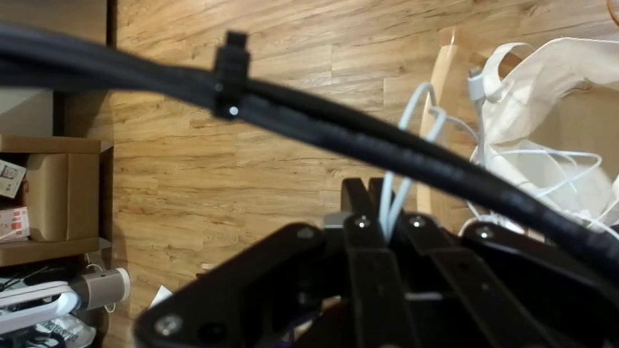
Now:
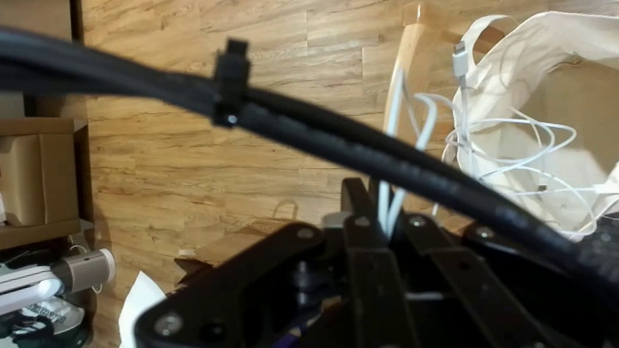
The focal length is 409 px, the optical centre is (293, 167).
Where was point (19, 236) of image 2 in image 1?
[40, 251]
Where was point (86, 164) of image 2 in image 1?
[109, 184]
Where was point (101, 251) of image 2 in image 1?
[117, 270]
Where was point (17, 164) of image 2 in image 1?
[45, 181]
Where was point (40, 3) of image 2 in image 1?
[78, 32]
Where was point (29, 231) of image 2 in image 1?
[50, 246]
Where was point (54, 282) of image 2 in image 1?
[72, 297]
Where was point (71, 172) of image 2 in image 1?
[94, 191]
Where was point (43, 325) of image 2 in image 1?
[55, 342]
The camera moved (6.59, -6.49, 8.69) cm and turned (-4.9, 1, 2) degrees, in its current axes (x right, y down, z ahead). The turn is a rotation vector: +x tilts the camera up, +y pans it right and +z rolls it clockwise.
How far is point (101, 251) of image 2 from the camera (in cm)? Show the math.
In image 1: (117, 270)
Lens distortion: small
Corrected for the turn = (117, 270) rotated by (4.9, -1, -2) degrees = (115, 240)
Parallax in x = 115 - 101 = 14 px
Pixels from centre = 115 - 293 = -178 px
Depth = (focal length * move right - pixels from centre * move ahead) / parallax = (409 * 6.59 - (-178) * 8.69) / 14 = (2695.31 - (-1546.82)) / 14 = 4242.13 / 14 = 303.0 cm
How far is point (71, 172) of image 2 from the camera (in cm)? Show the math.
In image 1: (94, 191)
Lens distortion: small
Corrected for the turn = (94, 191) rotated by (4.9, -1, -2) degrees = (86, 163)
Parallax in x = 86 - 71 = 15 px
Pixels from centre = 86 - 293 = -207 px
Depth = (focal length * move right - pixels from centre * move ahead) / parallax = (409 * 6.59 - (-207) * 8.69) / 15 = (2695.31 - (-1798.83)) / 15 = 4494.14 / 15 = 299.6 cm
